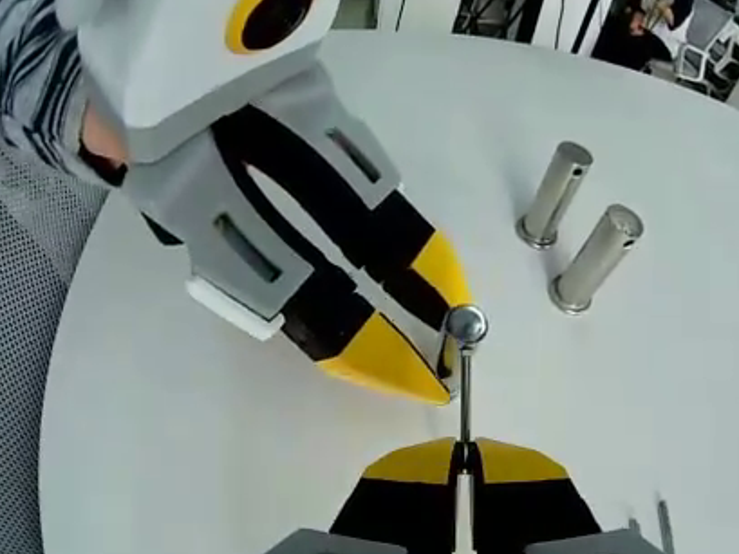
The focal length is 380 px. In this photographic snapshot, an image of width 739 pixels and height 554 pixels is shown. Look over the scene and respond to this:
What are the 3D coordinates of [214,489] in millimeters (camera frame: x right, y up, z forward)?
(-71, -89, 136)

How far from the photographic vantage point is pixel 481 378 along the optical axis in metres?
0.165

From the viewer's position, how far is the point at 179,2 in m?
0.055

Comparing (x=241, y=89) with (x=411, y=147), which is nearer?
(x=241, y=89)

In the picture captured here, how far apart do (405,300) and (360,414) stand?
5.6 centimetres

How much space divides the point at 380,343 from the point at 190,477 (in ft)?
0.358

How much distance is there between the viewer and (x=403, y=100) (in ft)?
0.973

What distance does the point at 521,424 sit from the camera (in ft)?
0.496

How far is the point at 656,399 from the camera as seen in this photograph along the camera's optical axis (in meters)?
0.151

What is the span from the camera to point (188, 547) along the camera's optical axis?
12.0cm

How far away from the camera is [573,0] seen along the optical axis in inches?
51.79

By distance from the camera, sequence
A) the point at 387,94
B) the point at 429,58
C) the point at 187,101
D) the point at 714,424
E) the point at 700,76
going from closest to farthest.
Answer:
1. the point at 187,101
2. the point at 714,424
3. the point at 387,94
4. the point at 429,58
5. the point at 700,76

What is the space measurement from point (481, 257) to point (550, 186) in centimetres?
5.4

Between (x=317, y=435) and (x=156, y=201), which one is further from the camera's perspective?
(x=317, y=435)

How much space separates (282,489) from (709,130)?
1.952ft

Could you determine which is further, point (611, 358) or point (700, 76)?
point (700, 76)

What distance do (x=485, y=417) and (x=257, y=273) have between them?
0.112 m

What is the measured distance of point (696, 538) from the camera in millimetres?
103

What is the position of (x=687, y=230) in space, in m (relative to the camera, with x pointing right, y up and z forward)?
(0.245, 0.037, 0.222)

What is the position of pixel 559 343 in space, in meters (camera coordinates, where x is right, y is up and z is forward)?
(0.094, -0.034, 0.173)

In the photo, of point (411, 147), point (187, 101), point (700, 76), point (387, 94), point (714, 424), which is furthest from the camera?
point (700, 76)

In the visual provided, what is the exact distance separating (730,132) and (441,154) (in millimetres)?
502

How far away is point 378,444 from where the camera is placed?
0.488 ft
